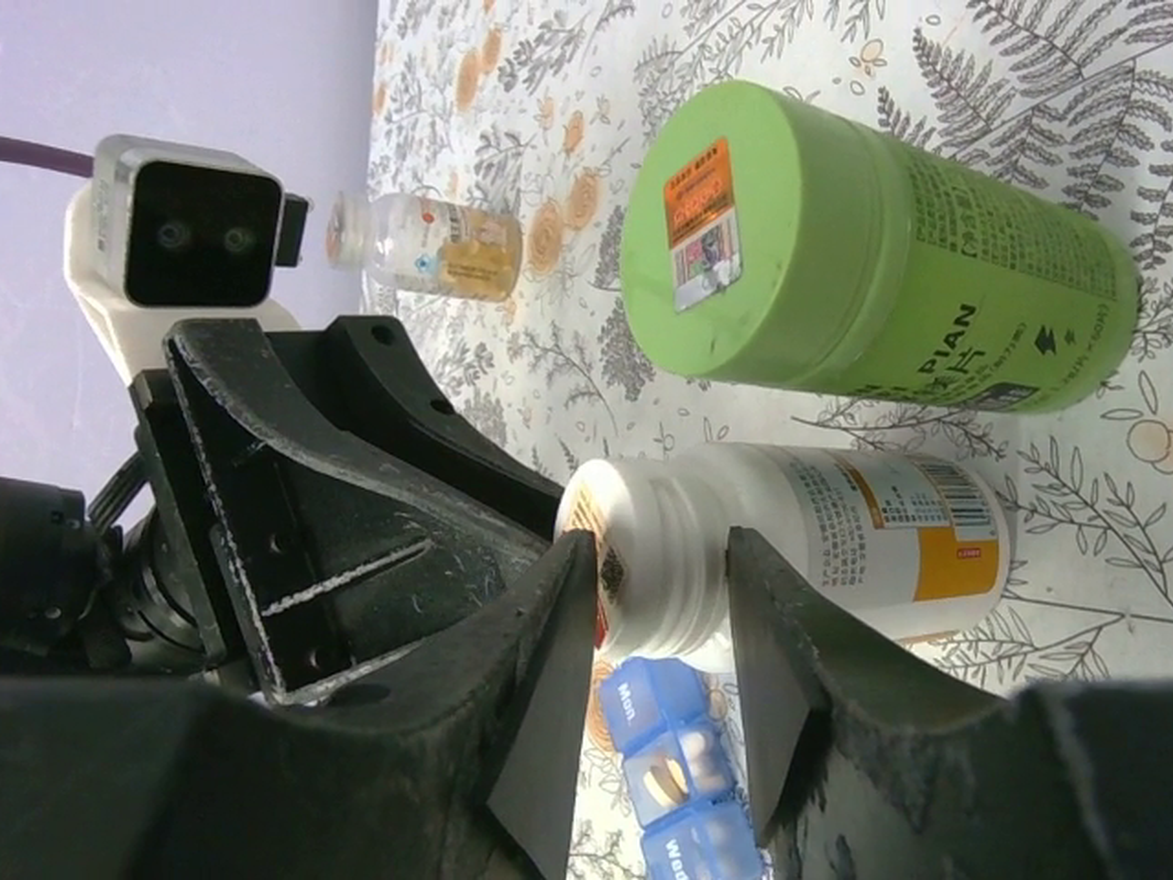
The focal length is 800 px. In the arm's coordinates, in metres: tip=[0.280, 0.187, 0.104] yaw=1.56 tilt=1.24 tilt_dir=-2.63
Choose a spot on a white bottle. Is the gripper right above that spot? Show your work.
White bottle: at (882, 521)
Spot straight below the gripper: (661, 546)
Error right in the image ≈ 0.007 m
Error up in the image ≈ 0.005 m
Image right, in the arm's axes = (cos(yaw), sin(yaw)) = (cos(1.56), sin(1.56)) = (0.011, 1.000)
Image up, in the arm's axes = (-sin(yaw), cos(yaw)) = (-1.000, 0.011)
Move = error right × image right + error up × image up = 0.007 × (0.011, 1.000) + 0.005 × (-1.000, 0.011) = (-0.005, 0.007) m
Goal = tip + move = (0.280, 0.187) + (-0.005, 0.007) = (0.275, 0.194) m
Distance to move = √((-0.005)² + 0.007²) = 0.009 m
Lined up (within 0.02 m)? 0.009 < 0.02, so yes
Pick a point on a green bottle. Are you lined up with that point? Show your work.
Green bottle: at (844, 266)
Spot straight below the gripper: (661, 546)
Error right in the image ≈ 0.043 m
Error up in the image ≈ 0.044 m
Image right, in the arm's axes = (cos(yaw), sin(yaw)) = (cos(1.56), sin(1.56)) = (0.011, 1.000)
Image up, in the arm's axes = (-sin(yaw), cos(yaw)) = (-1.000, 0.011)
Move = error right × image right + error up × image up = 0.043 × (0.011, 1.000) + 0.044 × (-1.000, 0.011) = (-0.044, 0.043) m
Goal = tip + move = (0.280, 0.187) + (-0.044, 0.043) = (0.236, 0.230) m
Distance to move = √((-0.044)² + 0.043²) = 0.062 m
Lined up (within 0.02 m)? 0.062 ≥ 0.02, so no
